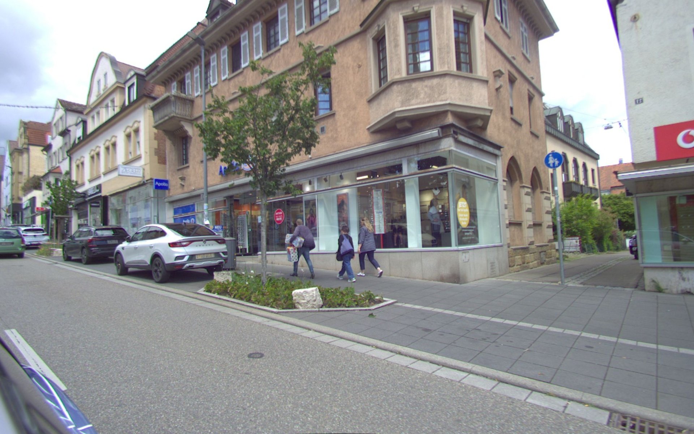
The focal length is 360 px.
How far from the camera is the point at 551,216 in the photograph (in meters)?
16.3

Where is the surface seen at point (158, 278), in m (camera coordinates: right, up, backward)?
(-4.83, -1.60, -9.53)

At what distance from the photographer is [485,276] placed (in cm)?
978

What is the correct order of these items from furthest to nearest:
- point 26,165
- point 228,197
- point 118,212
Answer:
point 26,165
point 118,212
point 228,197

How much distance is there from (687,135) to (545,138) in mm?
10622

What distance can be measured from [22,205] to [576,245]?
62354 millimetres

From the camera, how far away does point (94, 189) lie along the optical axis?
2749cm

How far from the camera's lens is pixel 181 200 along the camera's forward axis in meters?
18.2

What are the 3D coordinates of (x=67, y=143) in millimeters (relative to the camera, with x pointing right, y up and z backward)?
(-25359, 6446, -33309)

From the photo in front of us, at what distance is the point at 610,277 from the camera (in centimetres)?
990

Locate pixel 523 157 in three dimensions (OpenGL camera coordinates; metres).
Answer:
(6.93, 2.16, -13.71)

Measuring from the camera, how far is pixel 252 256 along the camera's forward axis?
53.0 feet

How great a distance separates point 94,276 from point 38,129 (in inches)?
2099

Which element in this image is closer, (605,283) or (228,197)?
(605,283)

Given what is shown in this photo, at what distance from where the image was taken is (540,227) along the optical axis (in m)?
15.1

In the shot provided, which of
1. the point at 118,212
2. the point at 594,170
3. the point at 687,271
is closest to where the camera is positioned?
the point at 687,271

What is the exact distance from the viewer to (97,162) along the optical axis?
92.0ft

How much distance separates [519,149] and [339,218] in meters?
7.21

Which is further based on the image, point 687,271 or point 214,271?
point 214,271

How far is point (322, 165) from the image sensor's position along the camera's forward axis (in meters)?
11.7

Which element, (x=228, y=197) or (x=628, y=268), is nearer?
(x=628, y=268)

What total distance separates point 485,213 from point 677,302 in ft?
18.0

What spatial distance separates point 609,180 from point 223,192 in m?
68.7
